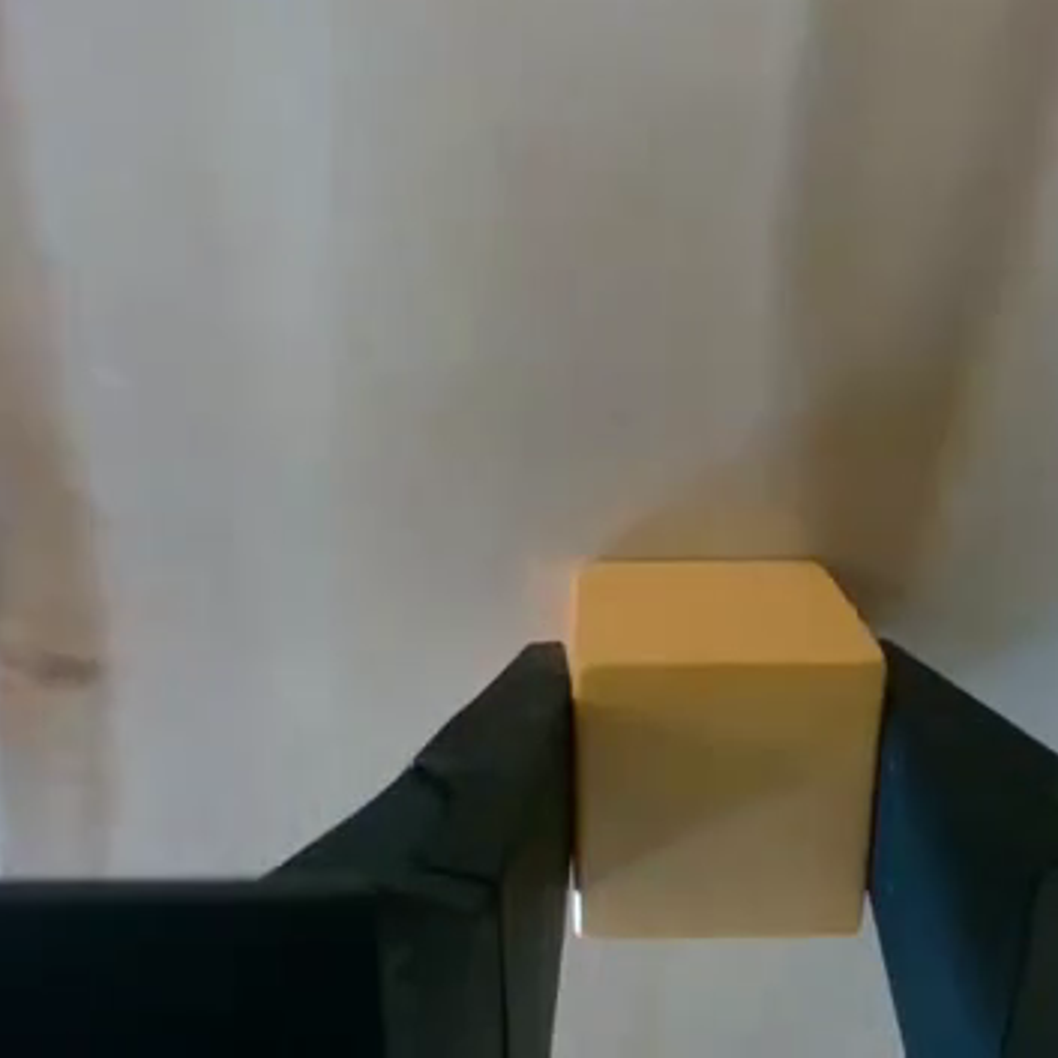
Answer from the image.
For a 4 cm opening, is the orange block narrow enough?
yes
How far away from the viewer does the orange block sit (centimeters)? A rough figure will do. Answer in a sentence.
The photo places the orange block at a depth of 9 cm.
